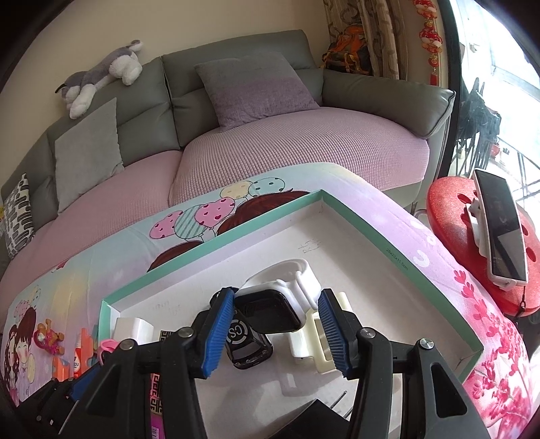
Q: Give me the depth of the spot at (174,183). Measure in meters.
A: 0.476 m
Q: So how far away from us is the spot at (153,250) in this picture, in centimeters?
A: 25.6 cm
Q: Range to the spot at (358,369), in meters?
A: 0.060 m
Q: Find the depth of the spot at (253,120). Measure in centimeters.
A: 65.8 cm
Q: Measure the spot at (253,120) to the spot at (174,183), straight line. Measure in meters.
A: 0.384 m
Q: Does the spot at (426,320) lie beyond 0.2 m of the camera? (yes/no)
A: no
